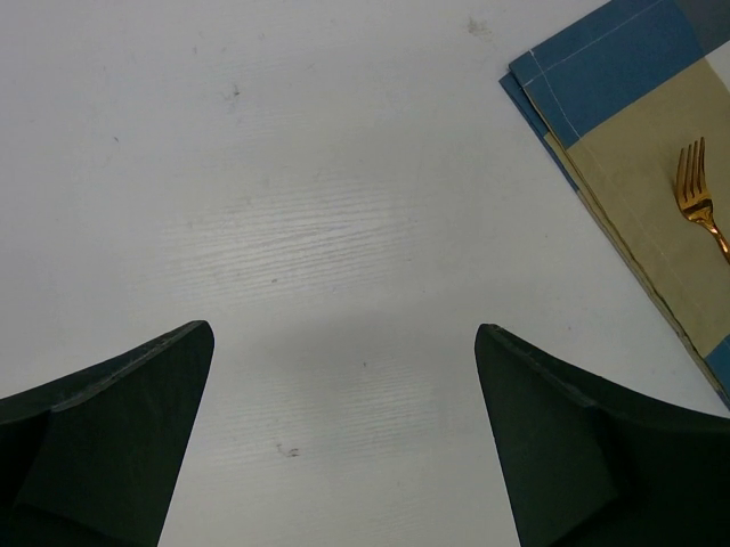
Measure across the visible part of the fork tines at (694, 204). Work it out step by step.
True size ≈ 2.7 cm
Endpoints: (678, 208), (712, 201)
Apparent size = √((712 - 678)² + (208 - 201)²) = 35 px
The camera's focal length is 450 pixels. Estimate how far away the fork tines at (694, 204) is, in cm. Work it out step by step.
Depth = focal length · true size / apparent size = 450 · 2.7 / 35 = 34.7 cm
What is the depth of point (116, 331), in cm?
32.5
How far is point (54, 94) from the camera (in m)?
0.324
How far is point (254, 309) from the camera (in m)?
0.331
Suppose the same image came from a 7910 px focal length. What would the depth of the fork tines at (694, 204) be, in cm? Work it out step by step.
Depth = focal length · true size / apparent size = 7910 · 2.7 / 35 = 610.2 cm
